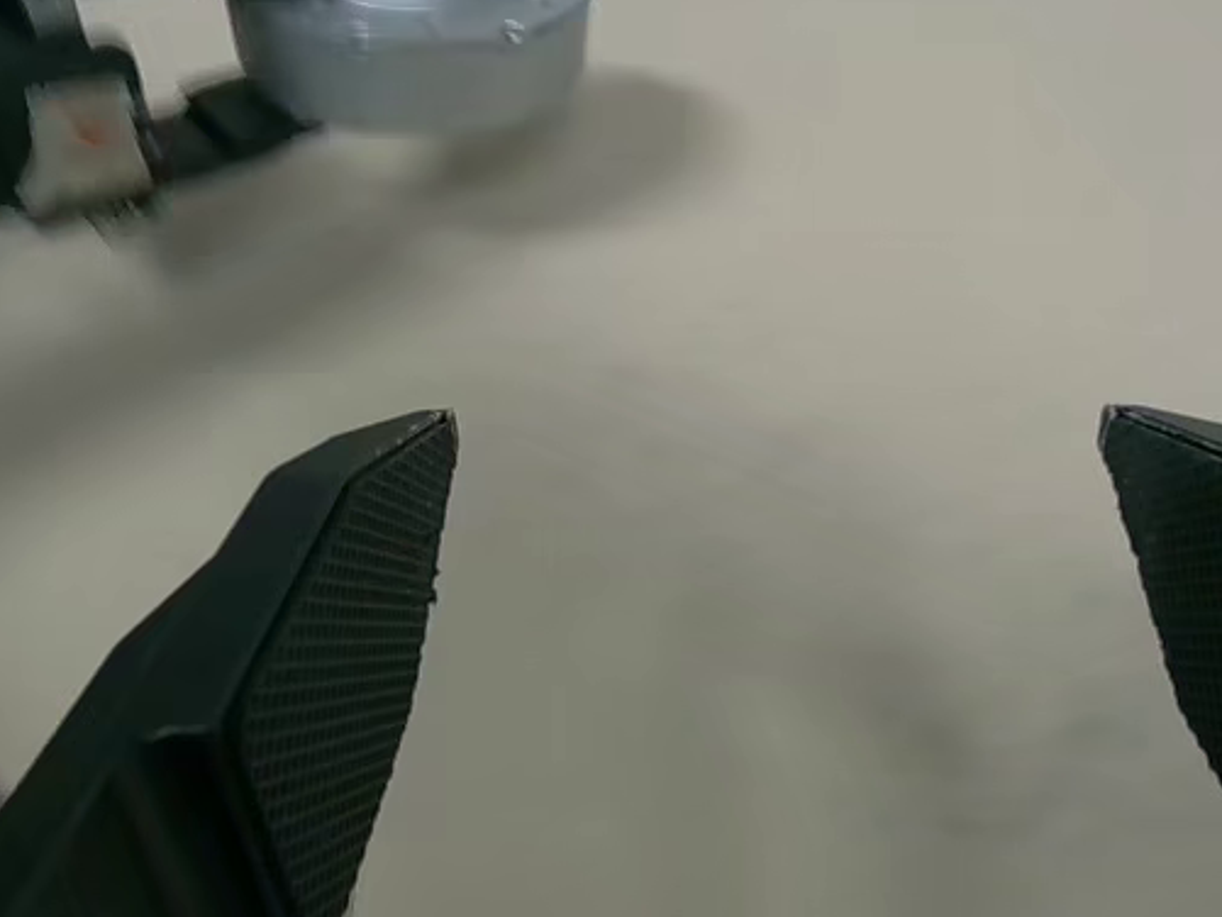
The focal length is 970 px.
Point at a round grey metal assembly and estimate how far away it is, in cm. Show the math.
Pixel: (445, 23)
Opposite edges: (227, 1), (585, 17)
Apparent span = √((585 − 227)² + (17 − 1)²) = 358 px
Physical span ≈ 8.5 cm
Depth = focal length × physical span ÷ apparent span = 970 × 8.5 ÷ 358 = 23.0 cm
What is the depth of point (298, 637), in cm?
6.5
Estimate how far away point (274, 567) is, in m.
0.067
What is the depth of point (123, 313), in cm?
25.2
